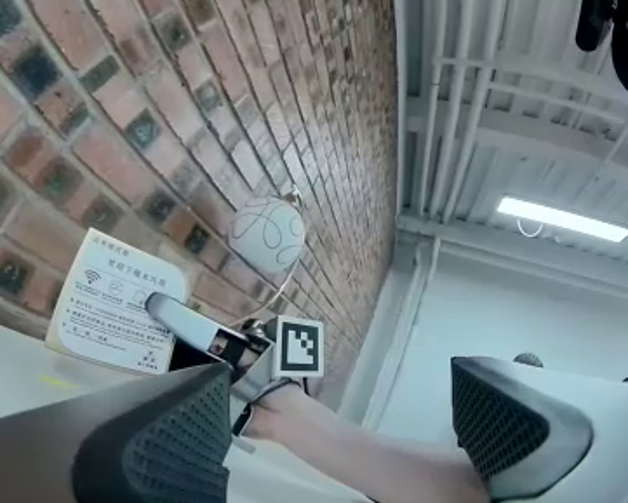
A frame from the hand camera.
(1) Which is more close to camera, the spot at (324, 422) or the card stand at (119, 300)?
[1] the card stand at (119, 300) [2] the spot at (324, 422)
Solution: [1]
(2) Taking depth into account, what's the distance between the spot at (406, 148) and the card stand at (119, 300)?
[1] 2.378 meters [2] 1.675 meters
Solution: [1]
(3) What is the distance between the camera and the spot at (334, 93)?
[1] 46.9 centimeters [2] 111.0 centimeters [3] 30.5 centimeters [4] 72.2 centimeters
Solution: [4]
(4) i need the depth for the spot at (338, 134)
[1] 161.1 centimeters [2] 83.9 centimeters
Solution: [2]
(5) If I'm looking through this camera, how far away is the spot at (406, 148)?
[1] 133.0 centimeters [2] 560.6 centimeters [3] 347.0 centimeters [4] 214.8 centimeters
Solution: [4]
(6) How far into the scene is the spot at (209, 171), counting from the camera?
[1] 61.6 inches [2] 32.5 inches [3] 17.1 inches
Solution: [3]
